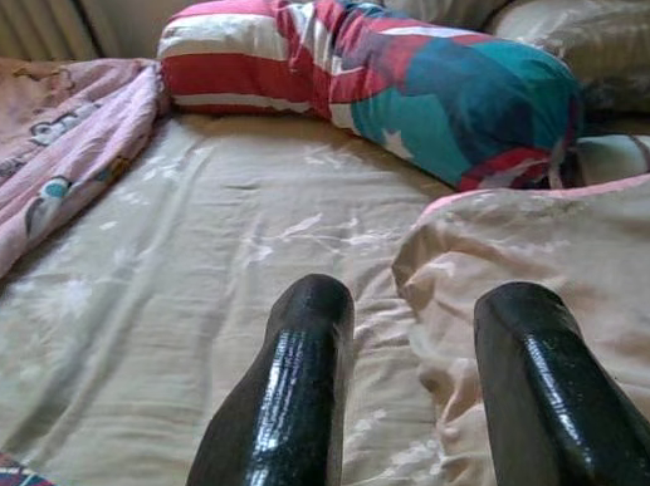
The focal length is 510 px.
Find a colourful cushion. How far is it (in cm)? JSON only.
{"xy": [478, 108], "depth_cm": 62.7}
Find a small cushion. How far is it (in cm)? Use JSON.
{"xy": [645, 47], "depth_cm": 76.4}
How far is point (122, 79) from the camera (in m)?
1.099
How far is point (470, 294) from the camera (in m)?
0.466
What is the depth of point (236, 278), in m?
0.656
